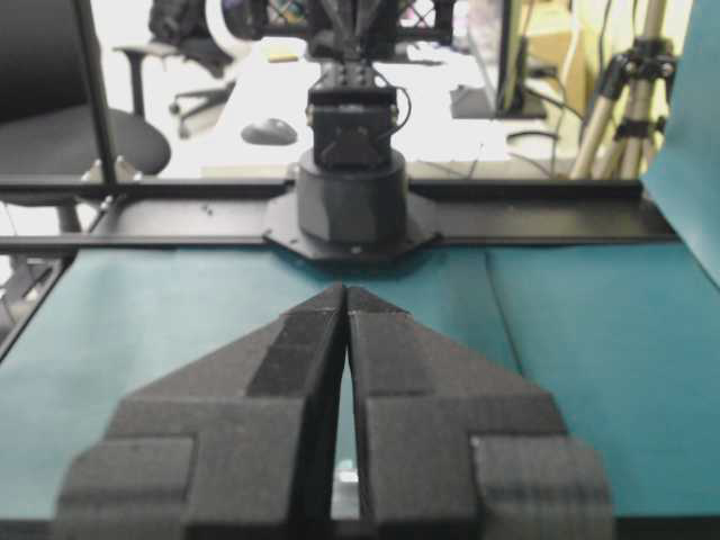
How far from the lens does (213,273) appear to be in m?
0.686

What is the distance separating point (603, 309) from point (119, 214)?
515 millimetres

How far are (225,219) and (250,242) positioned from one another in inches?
3.08

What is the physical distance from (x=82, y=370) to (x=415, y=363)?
50.8cm

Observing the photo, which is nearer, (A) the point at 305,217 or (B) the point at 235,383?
(B) the point at 235,383

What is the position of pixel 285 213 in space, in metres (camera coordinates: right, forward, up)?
(-0.072, 0.754, 0.070)

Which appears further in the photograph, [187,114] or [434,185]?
[187,114]

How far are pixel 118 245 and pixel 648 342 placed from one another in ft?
1.648

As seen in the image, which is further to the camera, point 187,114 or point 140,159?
point 187,114

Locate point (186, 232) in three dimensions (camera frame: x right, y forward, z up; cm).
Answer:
(-17.7, 76.6, 5.1)

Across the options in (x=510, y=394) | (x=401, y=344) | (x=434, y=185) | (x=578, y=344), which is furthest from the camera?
(x=434, y=185)

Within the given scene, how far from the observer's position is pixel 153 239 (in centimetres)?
73.5

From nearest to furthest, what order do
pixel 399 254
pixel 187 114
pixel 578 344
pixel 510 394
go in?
pixel 510 394, pixel 578 344, pixel 399 254, pixel 187 114

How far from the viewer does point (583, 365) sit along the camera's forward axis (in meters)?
0.563

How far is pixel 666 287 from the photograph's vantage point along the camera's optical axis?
66.6 centimetres

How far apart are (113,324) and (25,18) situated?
1.181 meters

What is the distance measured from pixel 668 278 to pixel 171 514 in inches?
26.70

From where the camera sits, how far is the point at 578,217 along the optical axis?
0.793 meters

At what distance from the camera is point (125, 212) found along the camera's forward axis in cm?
81.3

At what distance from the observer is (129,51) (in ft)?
6.086

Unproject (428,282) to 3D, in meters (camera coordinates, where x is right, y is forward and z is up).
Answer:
(0.067, 0.671, -0.002)

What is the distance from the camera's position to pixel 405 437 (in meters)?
0.081

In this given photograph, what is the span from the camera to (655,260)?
0.708 m
